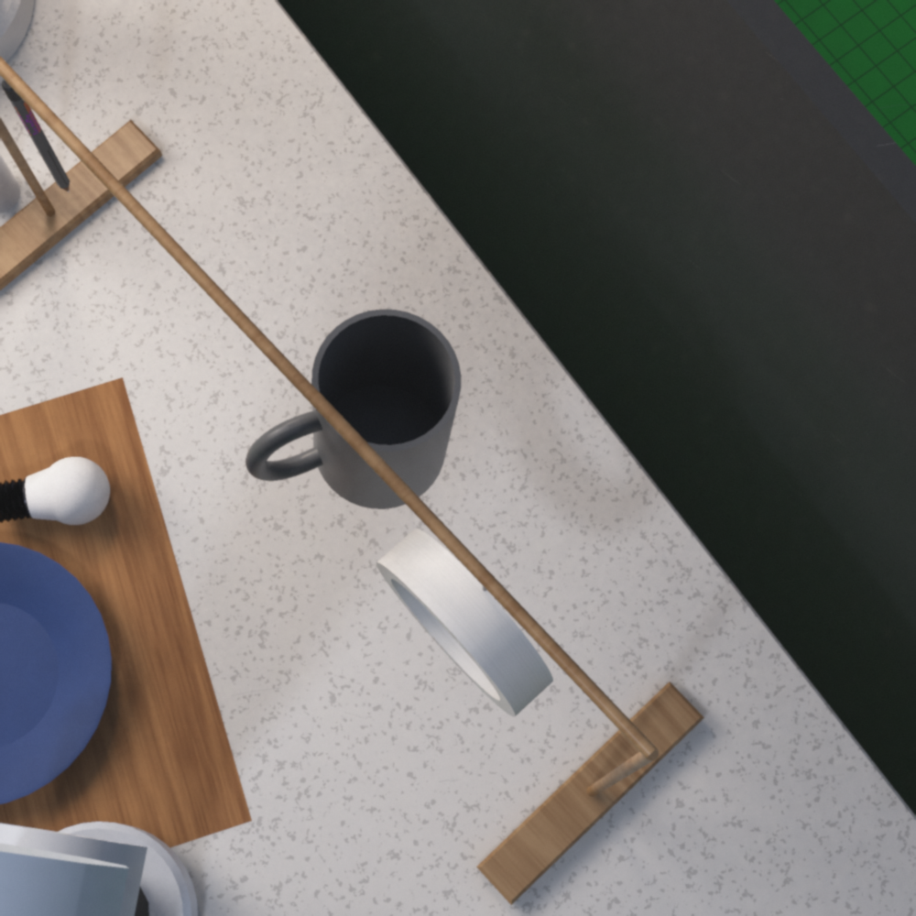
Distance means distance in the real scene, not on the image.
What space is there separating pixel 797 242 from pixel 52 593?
0.495 metres

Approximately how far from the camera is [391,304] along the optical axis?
111.3 cm

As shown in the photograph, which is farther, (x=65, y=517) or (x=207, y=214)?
(x=207, y=214)

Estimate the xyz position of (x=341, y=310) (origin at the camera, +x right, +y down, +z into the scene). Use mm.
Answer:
(-75, -94, 1112)

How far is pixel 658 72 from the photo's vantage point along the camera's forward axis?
104.5cm

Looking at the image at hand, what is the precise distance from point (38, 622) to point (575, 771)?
339mm

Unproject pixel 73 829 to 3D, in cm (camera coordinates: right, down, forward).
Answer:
(-22.2, 21.5, 100.1)

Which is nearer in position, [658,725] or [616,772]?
[616,772]

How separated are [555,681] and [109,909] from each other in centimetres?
75.1

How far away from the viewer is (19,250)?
3.634ft

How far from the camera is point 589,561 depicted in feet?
3.521

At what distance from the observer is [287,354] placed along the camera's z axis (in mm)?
1105

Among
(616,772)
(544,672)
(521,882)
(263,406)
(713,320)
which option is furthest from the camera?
(713,320)

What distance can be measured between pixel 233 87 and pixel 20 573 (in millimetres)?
350

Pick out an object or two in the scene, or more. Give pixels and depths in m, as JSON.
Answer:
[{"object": "bulb", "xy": [58, 493], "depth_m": 1.041}, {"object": "mug", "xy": [381, 400], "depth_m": 0.887}]

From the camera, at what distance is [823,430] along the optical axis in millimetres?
1180

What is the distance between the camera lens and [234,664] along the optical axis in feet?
3.468

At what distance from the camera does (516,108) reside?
1.328 meters
